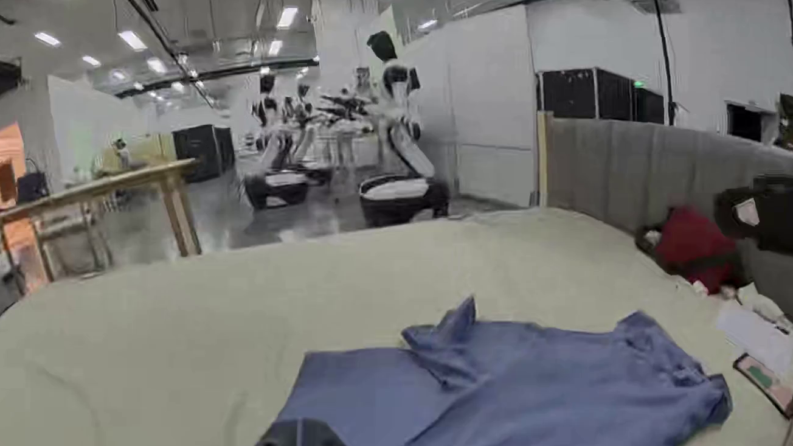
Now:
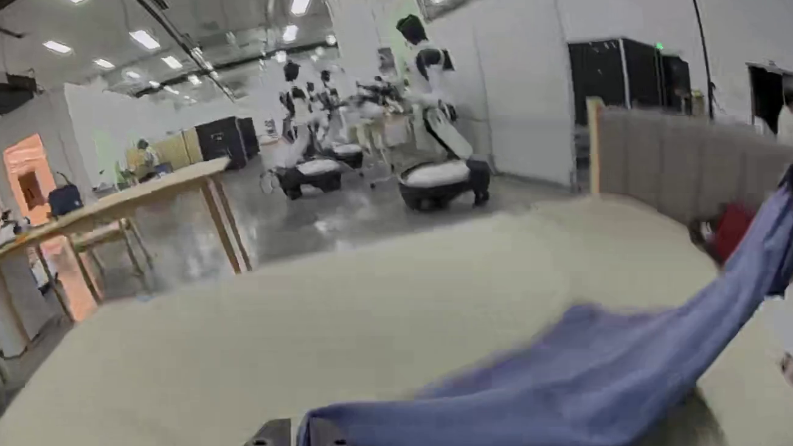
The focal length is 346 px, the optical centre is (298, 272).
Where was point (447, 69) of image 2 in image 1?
[415, 88]
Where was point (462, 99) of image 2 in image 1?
[430, 121]
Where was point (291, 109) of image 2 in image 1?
[263, 119]
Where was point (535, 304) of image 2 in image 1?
[456, 294]
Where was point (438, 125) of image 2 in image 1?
[401, 143]
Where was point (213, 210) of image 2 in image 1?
[170, 206]
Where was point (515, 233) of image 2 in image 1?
[453, 235]
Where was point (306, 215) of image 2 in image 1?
[269, 224]
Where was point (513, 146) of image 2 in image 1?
[477, 171]
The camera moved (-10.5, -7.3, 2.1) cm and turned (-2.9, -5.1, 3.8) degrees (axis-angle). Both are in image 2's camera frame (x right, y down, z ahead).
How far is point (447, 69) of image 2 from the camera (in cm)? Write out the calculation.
In image 1: (415, 88)
Lens distortion: too large to triangulate
Estimated depth ≈ 208.1 cm
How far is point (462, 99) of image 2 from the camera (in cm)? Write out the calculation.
In image 1: (430, 121)
Lens distortion: too large to triangulate
Estimated depth ≈ 304.2 cm
